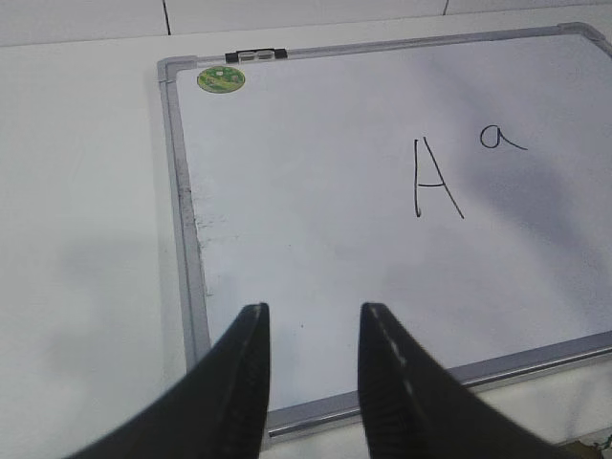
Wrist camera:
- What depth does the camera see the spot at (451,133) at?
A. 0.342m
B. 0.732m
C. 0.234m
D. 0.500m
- D
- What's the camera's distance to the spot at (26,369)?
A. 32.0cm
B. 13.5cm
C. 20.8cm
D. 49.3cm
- A
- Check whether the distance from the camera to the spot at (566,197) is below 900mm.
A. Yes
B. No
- A
